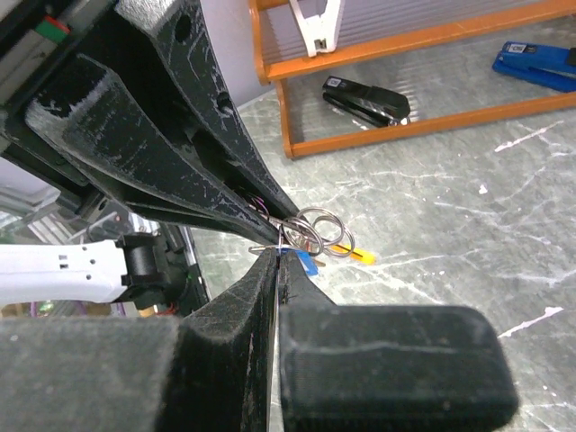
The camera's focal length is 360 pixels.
Which direction, left or right as seen by the camera, moves the black stapler @ (381,107) horizontally farther from the blue stapler @ (543,65)?

left

If this photo were turned upside down, would the blue stapler @ (543,65) show up to the left or right of the black stapler @ (381,107)?

left

